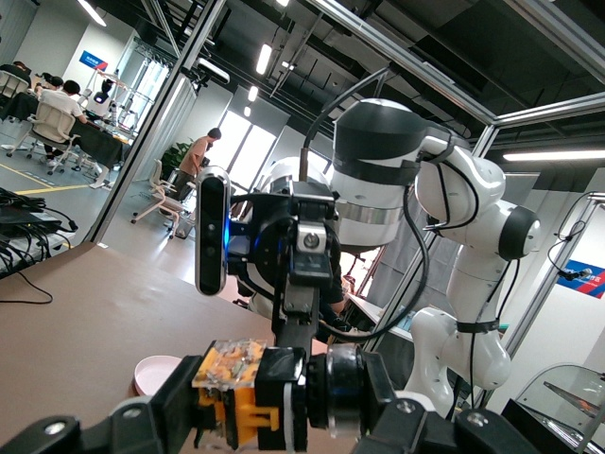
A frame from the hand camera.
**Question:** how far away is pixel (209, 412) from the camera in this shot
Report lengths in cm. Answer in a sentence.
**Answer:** The range from the camera to pixel (209, 412) is 13.4 centimeters.

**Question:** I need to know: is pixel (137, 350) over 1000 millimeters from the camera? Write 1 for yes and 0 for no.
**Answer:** 0

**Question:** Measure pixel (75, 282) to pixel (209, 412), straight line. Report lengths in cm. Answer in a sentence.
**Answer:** distance from pixel (75, 282) to pixel (209, 412) is roughly 104.7 centimeters

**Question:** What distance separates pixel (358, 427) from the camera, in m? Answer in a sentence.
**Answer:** The estimated depth of pixel (358, 427) from the camera is 0.134 meters.

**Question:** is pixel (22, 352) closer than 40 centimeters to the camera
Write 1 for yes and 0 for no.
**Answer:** 0

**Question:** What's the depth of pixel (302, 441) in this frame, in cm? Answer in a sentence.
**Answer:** Looking through the camera, pixel (302, 441) is about 13.3 centimeters away.

